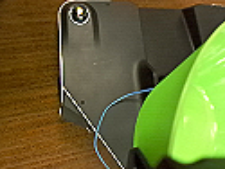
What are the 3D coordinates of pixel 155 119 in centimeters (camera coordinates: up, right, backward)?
(-2.7, 3.3, -12.6)

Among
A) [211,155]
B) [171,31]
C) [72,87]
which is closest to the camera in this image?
[211,155]

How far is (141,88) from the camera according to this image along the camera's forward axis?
42.5 centimetres

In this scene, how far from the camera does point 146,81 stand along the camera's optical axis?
0.427 metres

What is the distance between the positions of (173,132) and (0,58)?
695mm

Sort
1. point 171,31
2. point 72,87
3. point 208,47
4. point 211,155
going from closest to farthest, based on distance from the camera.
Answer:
1. point 208,47
2. point 211,155
3. point 72,87
4. point 171,31

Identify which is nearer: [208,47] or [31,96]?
[208,47]

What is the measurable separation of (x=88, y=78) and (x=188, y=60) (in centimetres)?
30.0

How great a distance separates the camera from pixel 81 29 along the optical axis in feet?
1.414

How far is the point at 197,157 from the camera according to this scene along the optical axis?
0.539ft

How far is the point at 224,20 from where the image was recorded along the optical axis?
0.531 m

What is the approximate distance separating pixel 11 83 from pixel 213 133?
71.3 centimetres

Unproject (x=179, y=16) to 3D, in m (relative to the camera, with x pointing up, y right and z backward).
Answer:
(0.226, 0.222, -0.544)

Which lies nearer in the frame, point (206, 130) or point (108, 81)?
point (206, 130)

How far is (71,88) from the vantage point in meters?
0.394

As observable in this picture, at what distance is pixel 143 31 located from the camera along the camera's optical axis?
19.85 inches

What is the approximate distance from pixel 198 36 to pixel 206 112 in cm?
40.8

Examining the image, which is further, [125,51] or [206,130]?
[125,51]

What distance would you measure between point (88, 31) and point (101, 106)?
203 millimetres

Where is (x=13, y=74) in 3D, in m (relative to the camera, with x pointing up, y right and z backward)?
(0.040, -0.401, -0.663)

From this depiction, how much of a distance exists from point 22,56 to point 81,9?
320mm

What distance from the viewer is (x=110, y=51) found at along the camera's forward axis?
0.434m

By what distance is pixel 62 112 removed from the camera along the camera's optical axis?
0.408m
